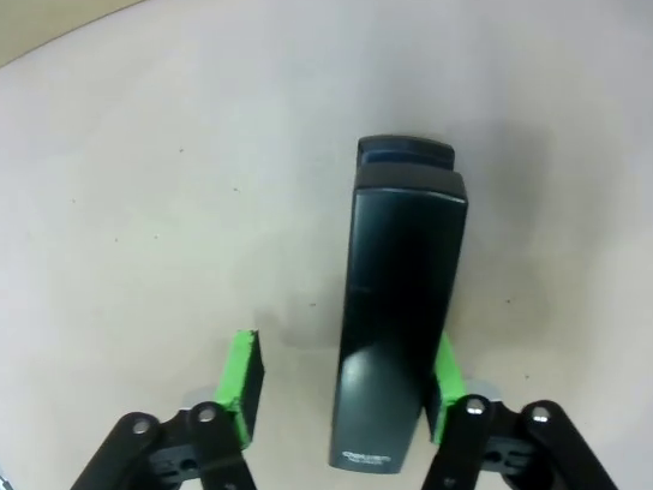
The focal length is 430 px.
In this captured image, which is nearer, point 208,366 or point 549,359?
point 549,359

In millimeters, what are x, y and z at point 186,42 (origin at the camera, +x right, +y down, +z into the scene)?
(-53, -77, 145)

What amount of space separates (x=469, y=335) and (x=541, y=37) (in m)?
0.12

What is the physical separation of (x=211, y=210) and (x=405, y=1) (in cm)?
10.6

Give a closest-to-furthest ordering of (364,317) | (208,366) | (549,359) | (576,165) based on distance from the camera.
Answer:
(364,317)
(576,165)
(549,359)
(208,366)

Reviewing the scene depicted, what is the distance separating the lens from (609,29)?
12.2 cm

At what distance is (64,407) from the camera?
20.9cm

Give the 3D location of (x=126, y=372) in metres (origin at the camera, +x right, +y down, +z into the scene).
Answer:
(-0.099, 0.064, 0.192)

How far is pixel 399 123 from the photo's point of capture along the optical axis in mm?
144

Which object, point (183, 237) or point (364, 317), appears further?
point (183, 237)

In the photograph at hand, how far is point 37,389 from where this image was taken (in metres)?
0.21

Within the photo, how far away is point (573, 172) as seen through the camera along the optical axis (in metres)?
0.14

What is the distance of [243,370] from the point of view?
126 mm

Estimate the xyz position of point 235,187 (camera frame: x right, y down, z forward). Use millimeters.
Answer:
(-34, -21, 158)

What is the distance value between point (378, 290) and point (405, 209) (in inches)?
0.90

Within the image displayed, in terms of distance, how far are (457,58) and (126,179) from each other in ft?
0.45

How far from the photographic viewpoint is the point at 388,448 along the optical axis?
14.1 centimetres

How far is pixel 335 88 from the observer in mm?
144

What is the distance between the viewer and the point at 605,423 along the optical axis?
0.540ft

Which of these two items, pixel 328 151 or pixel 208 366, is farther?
pixel 208 366

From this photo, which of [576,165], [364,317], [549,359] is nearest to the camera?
[364,317]

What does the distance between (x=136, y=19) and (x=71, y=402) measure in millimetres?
204

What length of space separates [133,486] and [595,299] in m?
0.17
